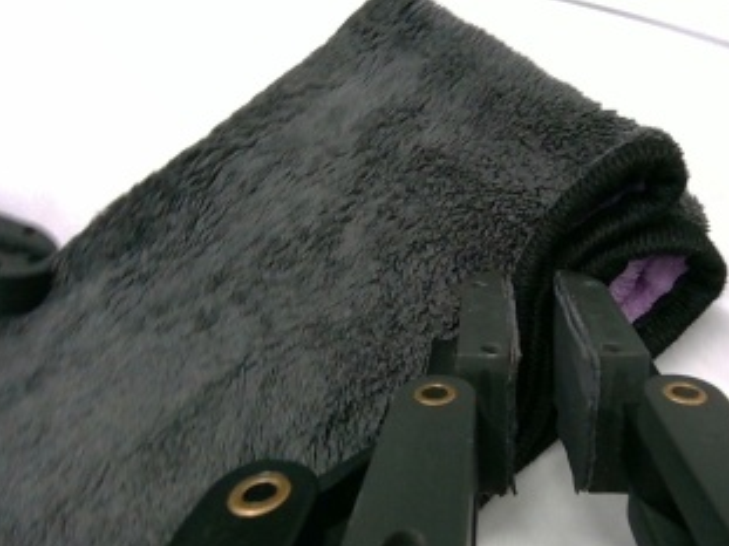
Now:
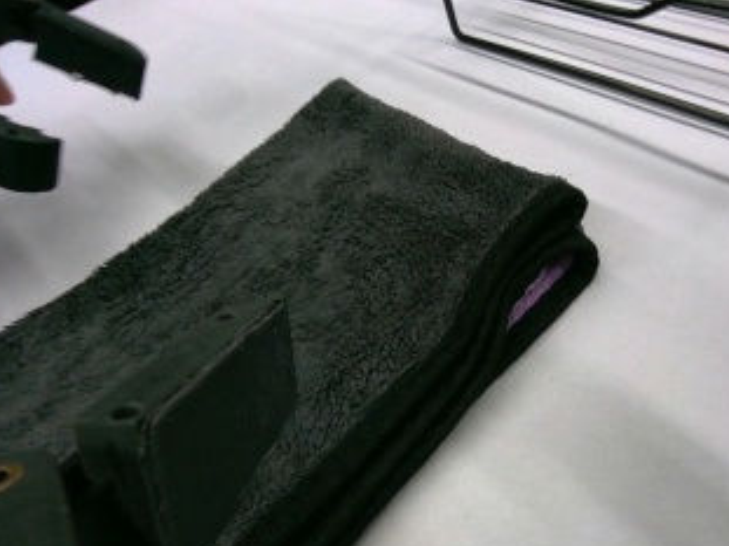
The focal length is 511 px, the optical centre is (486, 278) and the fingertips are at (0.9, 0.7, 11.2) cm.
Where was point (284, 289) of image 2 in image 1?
[296, 270]
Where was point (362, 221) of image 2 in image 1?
[402, 185]
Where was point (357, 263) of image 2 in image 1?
[389, 247]
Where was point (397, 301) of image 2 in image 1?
[434, 312]
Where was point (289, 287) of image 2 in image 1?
[302, 268]
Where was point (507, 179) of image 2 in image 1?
[601, 140]
